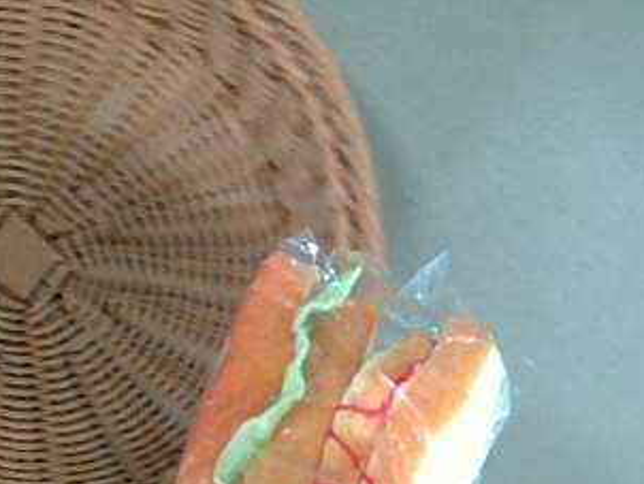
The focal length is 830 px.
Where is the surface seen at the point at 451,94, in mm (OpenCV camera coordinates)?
(53, -59, 347)

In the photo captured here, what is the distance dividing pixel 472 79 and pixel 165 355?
16.9cm

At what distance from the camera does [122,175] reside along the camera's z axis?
336 mm

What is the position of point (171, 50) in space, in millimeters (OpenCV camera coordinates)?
(-58, -73, 333)

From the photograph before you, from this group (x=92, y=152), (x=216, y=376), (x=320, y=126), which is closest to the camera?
(x=216, y=376)

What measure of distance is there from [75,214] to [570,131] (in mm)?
204

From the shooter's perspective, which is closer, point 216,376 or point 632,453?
point 216,376

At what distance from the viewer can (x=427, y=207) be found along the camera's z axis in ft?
1.151

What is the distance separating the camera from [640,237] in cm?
34.8

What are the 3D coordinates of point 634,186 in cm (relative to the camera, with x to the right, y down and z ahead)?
(13.1, -2.3, 34.7)

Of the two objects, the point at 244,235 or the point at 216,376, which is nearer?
the point at 216,376

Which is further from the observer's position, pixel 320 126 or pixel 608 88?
pixel 608 88

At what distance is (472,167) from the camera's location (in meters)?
0.349

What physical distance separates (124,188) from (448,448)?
0.748 feet

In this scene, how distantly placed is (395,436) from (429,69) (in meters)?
0.236

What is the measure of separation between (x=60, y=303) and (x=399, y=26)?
17.8 cm

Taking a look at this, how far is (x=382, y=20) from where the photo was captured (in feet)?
1.133

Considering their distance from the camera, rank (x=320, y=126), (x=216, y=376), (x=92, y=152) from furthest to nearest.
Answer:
(x=92, y=152) → (x=320, y=126) → (x=216, y=376)

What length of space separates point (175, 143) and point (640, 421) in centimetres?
23.1

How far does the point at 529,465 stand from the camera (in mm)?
358

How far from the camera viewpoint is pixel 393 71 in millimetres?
347

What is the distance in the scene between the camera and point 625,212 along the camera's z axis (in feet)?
1.140

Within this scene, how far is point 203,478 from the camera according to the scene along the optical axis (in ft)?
0.415
